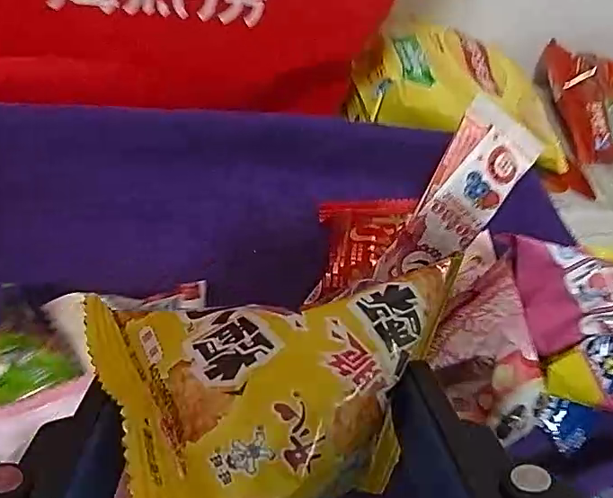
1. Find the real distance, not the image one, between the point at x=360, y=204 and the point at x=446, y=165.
Best guess: 72 mm.
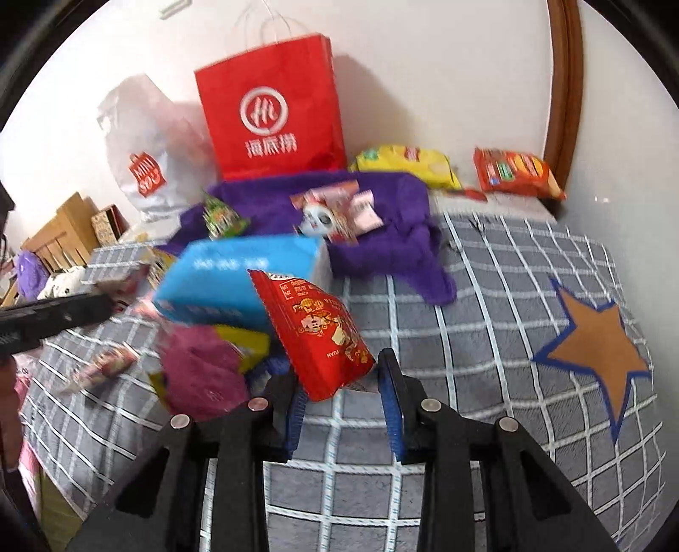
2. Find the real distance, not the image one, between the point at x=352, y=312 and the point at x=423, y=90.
Best guess: 444 mm.
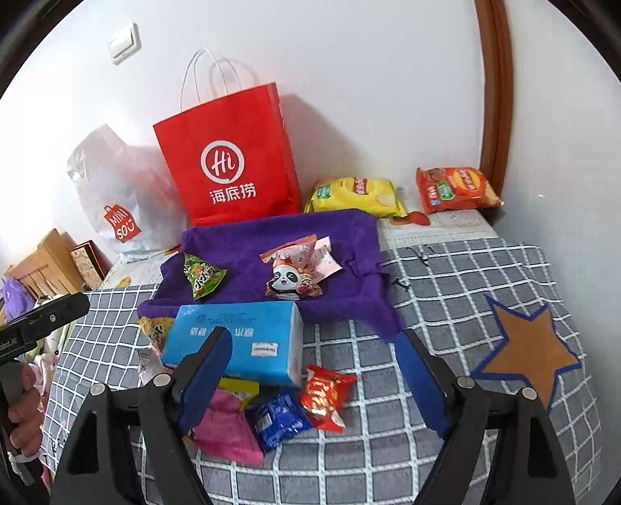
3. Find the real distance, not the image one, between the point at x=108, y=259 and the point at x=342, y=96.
Best guess: 932 mm.
